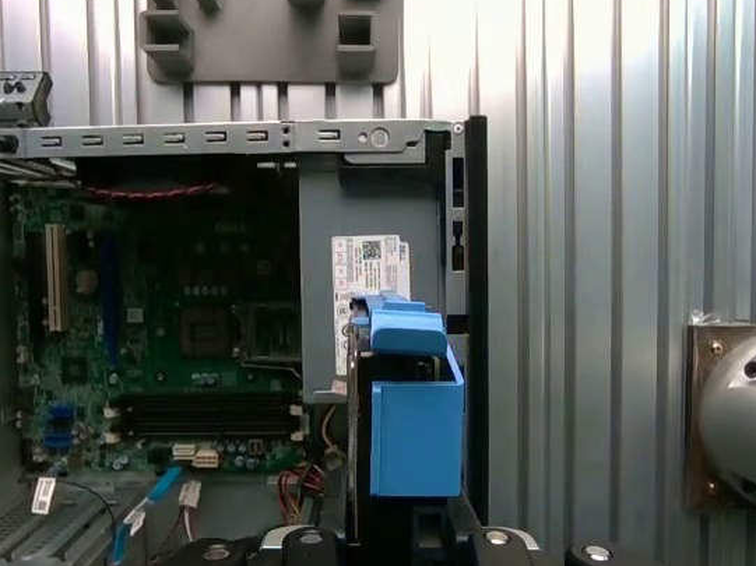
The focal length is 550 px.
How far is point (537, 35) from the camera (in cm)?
45.6
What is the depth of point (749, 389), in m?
0.43
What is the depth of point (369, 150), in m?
0.29
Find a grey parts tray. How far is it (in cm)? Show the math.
Pixel: (241, 14)
Endpoints: (141, 14), (400, 14)
Apparent size = 400 - 141 = 259 px
Real size ≈ 20.2 cm
Distance from the camera = focal length · real size / apparent size = 550 · 20.2 / 259 = 42.9 cm
